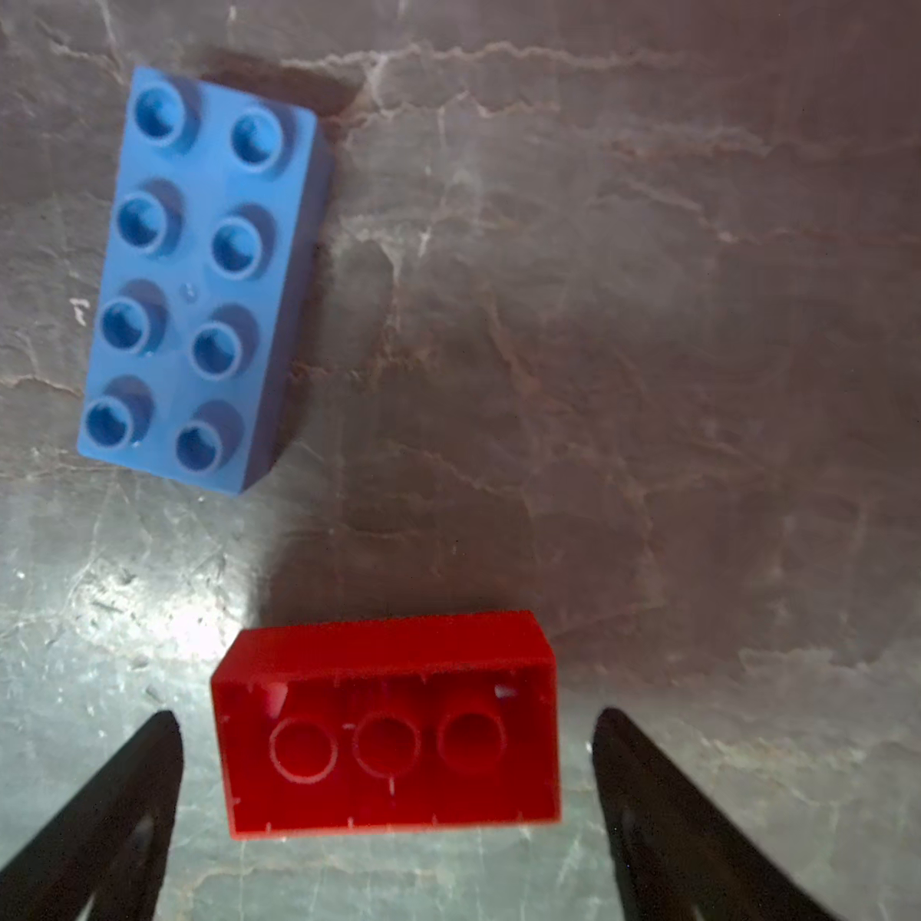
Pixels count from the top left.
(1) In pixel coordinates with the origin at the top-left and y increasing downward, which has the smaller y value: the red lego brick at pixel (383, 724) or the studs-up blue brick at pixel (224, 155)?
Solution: the studs-up blue brick
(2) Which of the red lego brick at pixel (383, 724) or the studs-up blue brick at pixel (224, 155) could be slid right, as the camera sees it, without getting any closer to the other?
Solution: the red lego brick
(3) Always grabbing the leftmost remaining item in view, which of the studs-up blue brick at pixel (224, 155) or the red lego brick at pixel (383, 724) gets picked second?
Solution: the red lego brick
